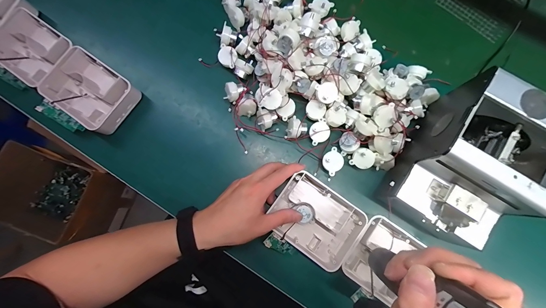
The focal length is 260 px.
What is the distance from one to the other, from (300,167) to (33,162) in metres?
1.071

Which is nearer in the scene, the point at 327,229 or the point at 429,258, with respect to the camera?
the point at 429,258

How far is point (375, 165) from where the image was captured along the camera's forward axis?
40.6 centimetres

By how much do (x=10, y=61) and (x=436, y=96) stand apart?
2.334ft

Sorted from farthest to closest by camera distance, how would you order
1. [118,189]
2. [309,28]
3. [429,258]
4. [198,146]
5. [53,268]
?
[118,189], [198,146], [309,28], [53,268], [429,258]

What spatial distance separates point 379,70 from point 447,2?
229 mm

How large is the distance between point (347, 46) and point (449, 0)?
248mm

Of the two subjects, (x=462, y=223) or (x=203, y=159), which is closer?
(x=462, y=223)

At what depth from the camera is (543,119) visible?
27.9cm

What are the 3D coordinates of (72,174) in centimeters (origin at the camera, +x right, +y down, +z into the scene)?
(-80.2, 8.4, 102.2)

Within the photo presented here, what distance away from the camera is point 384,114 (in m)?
0.380

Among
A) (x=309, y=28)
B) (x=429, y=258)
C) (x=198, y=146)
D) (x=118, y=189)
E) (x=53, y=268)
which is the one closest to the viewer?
(x=429, y=258)

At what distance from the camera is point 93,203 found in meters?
0.934

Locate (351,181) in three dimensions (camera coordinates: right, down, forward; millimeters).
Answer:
(129, 45, 421)

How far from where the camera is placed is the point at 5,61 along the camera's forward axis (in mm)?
417

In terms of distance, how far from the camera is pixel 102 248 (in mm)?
324

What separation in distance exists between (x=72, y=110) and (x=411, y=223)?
54.8 centimetres

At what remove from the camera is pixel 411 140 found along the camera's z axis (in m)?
0.395

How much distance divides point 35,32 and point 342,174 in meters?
0.598

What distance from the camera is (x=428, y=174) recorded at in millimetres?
337

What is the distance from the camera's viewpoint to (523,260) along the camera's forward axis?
433 millimetres

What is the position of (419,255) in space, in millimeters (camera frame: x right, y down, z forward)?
(124, 86, 216)
